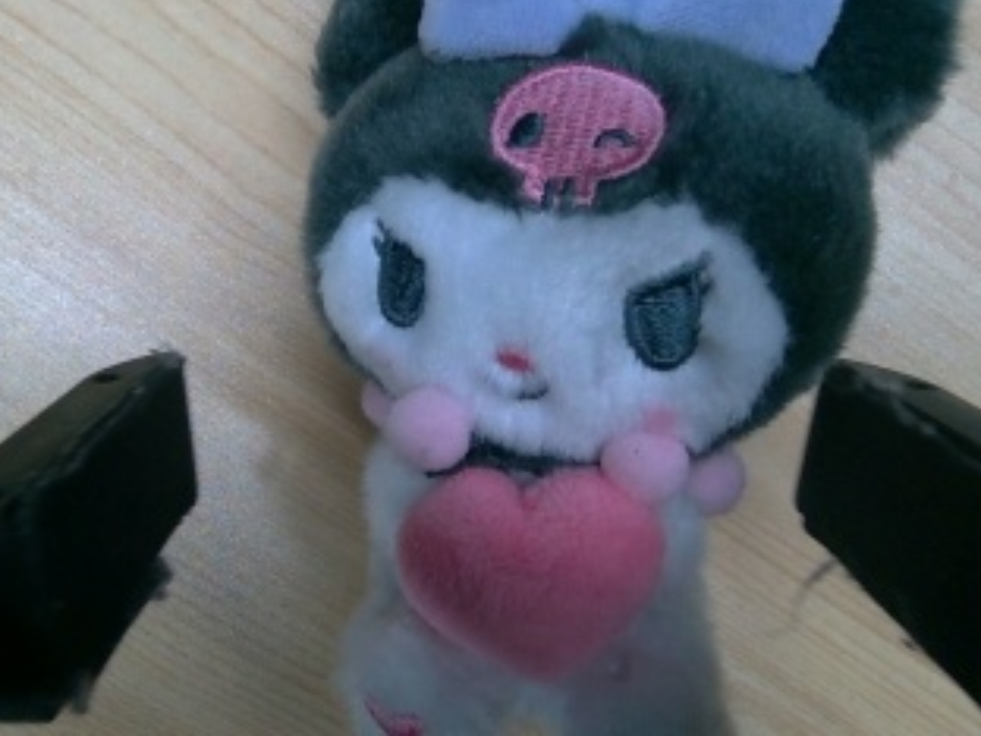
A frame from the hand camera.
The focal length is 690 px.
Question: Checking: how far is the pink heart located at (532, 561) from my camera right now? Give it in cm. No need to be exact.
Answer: 8 cm

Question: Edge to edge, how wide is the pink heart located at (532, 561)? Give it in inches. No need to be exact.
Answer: 1 in

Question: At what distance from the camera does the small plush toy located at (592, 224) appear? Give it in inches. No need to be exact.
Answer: 3 in

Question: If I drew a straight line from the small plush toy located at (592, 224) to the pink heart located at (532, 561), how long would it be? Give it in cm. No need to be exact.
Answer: 4 cm

